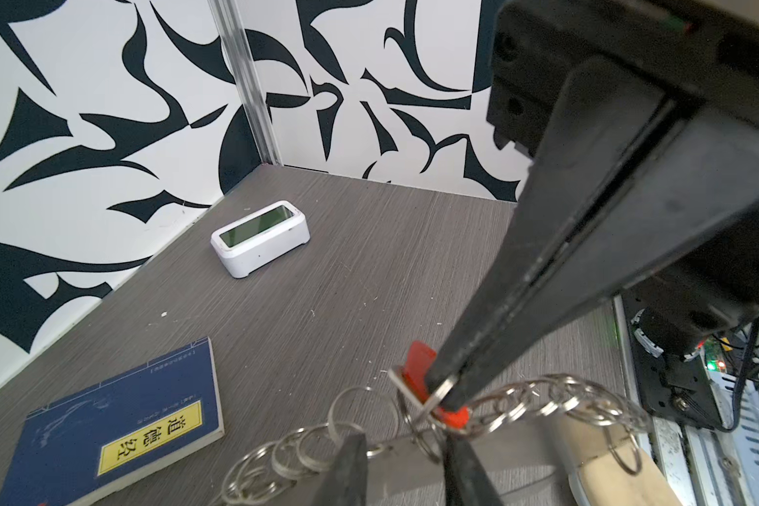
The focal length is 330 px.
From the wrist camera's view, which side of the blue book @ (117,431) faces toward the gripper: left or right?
right
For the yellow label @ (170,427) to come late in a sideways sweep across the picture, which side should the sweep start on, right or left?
right
